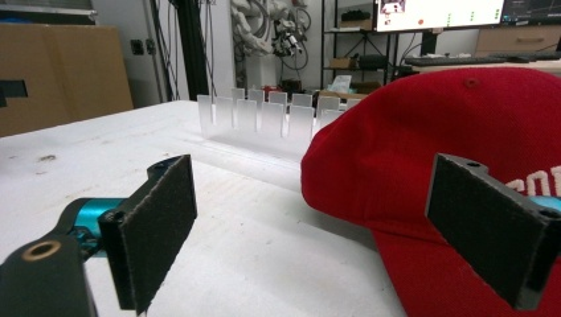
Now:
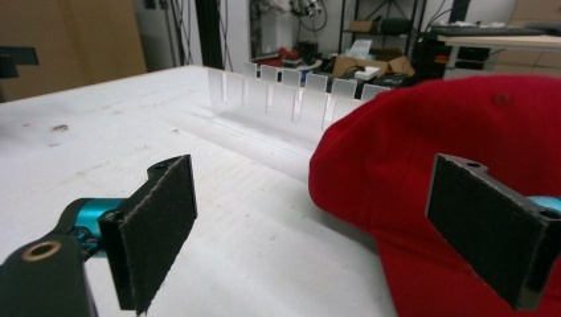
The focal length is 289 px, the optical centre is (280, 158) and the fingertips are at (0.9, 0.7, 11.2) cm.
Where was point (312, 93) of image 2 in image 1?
[299, 107]
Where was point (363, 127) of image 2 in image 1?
[349, 122]
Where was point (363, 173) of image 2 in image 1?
[353, 167]
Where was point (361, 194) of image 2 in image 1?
[354, 188]
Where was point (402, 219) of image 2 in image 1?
[396, 206]
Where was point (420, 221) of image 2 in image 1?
[413, 207]
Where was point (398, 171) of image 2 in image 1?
[387, 160]
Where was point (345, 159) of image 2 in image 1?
[335, 155]
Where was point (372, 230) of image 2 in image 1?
[367, 222]
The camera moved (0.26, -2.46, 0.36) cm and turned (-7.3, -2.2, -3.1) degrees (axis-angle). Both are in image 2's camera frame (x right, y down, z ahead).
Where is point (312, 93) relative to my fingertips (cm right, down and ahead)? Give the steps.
In image 1: (299, 107)
Lens distortion: small
With the camera's turn undone = (299, 107) rotated by (7.3, 2.2, 3.1) degrees = (315, 69)
Shift in y = 69 - 93 = -24 px
Pixels from centre = 69 - 158 = -89 px
Depth = (focal length * move down - pixels from centre * move ahead) / shift = (289 * (-2.46) - (-89) * 0.36) / (-24) = (-710.94 - (-32.04)) / (-24) = -678.9 / (-24) = 28.3 cm
Right of the camera = (x - centre x) * depth / focal length = (312 - 280) * 28.3 / 289 = 3.1 cm
Down from the camera = (y - centre y) * depth / focal length = (93 - 158) * 28.3 / 289 = -6.4 cm
Offset = (right, down, depth) - fingertips = (3.1, -6.4, 28.3) - (0.9, 0.7, 11.2) = (2.2, -7.1, 17.1) cm
Between the fingers? no
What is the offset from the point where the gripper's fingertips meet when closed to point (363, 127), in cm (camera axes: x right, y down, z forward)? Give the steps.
In image 1: (349, 122)
Lens distortion: small
With the camera's turn undone = (349, 122) rotated by (7.3, 2.2, 3.1) degrees = (366, 88)
Shift in y = 88 - 127 = -39 px
Pixels from centre = 88 - 158 = -70 px
Depth = (focal length * move down - pixels from centre * move ahead) / shift = (289 * (-2.46) - (-70) * 0.36) / (-39) = (-710.94 - (-25.2)) / (-39) = -685.74 / (-39) = 17.6 cm
Right of the camera = (x - centre x) * depth / focal length = (363 - 280) * 17.6 / 289 = 5.1 cm
Down from the camera = (y - centre y) * depth / focal length = (127 - 158) * 17.6 / 289 = -1.9 cm
Offset = (right, down, depth) - fingertips = (5.1, -1.9, 17.6) - (0.9, 0.7, 11.2) = (4.2, -2.6, 6.4) cm
Between the fingers? no
